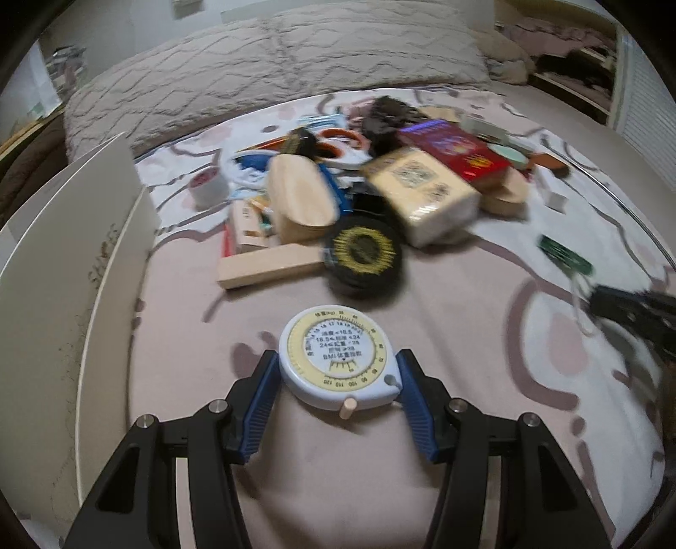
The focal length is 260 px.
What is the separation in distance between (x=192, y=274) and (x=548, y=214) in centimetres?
32.1

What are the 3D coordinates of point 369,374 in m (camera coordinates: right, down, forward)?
(0.014, 0.034, 0.102)

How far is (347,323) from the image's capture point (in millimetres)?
120

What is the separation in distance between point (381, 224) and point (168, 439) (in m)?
0.150

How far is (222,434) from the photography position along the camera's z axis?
66mm

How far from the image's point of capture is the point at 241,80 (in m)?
0.434

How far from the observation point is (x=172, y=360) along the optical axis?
5.43 inches

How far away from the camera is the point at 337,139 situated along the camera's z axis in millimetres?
241

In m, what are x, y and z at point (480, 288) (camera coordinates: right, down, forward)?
(0.088, -0.001, 0.141)

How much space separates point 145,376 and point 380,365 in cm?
14.9

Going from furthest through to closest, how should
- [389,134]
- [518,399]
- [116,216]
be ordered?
[389,134] > [116,216] > [518,399]

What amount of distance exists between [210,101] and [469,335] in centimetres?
65.4

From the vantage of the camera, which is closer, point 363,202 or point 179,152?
point 363,202

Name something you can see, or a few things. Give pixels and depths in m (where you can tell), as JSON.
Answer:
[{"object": "black round tin", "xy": [363, 254], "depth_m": 0.142}, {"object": "wooden block", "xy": [271, 264], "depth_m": 0.156}, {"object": "round white tape measure", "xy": [338, 359], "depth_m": 0.105}, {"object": "open white box", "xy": [85, 254]}]

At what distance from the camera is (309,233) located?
0.525 feet

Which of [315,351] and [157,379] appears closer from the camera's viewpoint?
[315,351]

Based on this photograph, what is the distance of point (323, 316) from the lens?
0.121 m

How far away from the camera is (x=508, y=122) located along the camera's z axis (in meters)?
0.322
